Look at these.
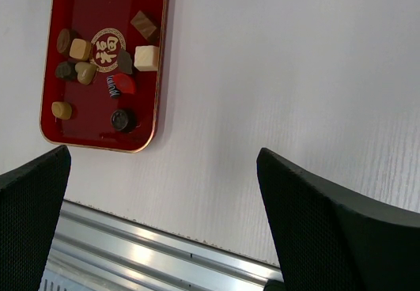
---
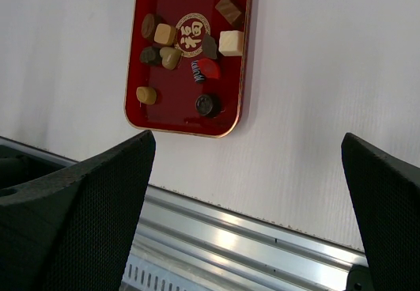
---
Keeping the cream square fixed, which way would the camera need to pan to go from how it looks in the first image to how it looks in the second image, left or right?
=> Left.
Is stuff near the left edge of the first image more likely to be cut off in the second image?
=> No.
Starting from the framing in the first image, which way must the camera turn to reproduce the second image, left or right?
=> Left.
